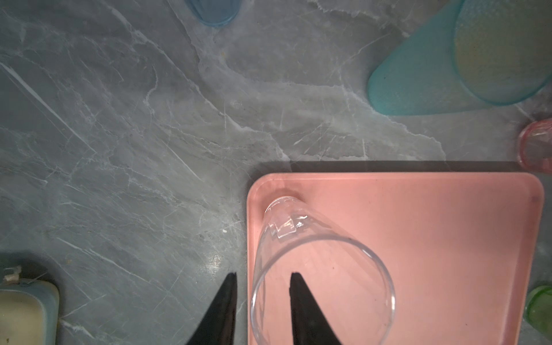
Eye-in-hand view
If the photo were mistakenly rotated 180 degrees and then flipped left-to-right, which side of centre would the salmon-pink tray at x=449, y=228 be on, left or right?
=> right
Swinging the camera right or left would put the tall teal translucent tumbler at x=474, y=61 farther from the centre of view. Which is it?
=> left
